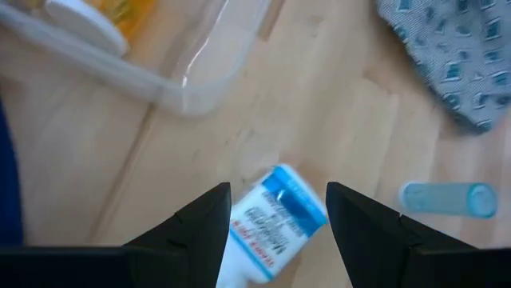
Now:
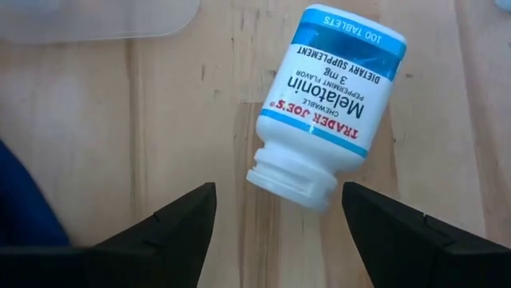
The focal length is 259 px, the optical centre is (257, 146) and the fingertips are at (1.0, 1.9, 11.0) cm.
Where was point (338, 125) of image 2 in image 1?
[264, 254]
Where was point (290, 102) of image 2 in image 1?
[242, 225]
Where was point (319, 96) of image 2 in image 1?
[261, 230]
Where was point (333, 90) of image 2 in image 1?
[271, 230]
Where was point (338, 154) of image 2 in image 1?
[255, 272]
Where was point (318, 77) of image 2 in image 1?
[266, 217]
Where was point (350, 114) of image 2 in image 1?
[274, 250]
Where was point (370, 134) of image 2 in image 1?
[279, 267]
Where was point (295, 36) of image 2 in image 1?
[266, 180]
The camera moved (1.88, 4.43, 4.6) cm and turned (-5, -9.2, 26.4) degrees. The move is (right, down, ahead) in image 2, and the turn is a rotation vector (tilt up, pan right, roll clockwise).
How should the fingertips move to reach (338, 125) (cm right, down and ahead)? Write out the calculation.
Same point in image 1: (264, 254)
Lens distortion: small
Corrected for the turn = (264, 254) rotated by (5, 9.2, -26.4) degrees = (347, 208)
Shift in y = 208 - 125 = 83 px
Pixels from centre = 208 - 146 = 62 px
Depth = (focal length * move down - pixels from centre * move ahead) / shift = (259 * 4.43 - 62 * 4.6) / 83 = (1147.37 - 285.2) / 83 = 862.17 / 83 = 10.4 cm
Right of the camera = (x - centre x) * depth / focal length = (338 - 257) * 10.4 / 259 = 3.3 cm
Down from the camera = (y - centre y) * depth / focal length = (125 - 146) * 10.4 / 259 = -0.8 cm
Offset = (right, down, depth) - fingertips = (3.3, -0.8, 10.4) - (1.0, 1.9, 11.0) = (2.3, -2.7, -0.6) cm
Would the fingertips close on that exact spot? no
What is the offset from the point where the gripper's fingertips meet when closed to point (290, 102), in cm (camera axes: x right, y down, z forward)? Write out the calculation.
Same point in image 1: (242, 225)
Lens distortion: small
Corrected for the turn = (242, 225) rotated by (5, 9.2, -26.4) degrees = (314, 192)
Shift in y = 192 - 102 = 90 px
Pixels from centre = 192 - 146 = 46 px
Depth = (focal length * move down - pixels from centre * move ahead) / shift = (259 * 4.43 - 46 * 4.6) / 90 = (1147.37 - 211.6) / 90 = 935.77 / 90 = 10.4 cm
Right of the camera = (x - centre x) * depth / focal length = (290 - 257) * 10.4 / 259 = 1.3 cm
Down from the camera = (y - centre y) * depth / focal length = (102 - 146) * 10.4 / 259 = -1.8 cm
Offset = (right, down, depth) - fingertips = (1.3, -1.8, 10.4) - (1.0, 1.9, 11.0) = (0.3, -3.7, -0.6) cm
Would the fingertips close on that exact spot? no
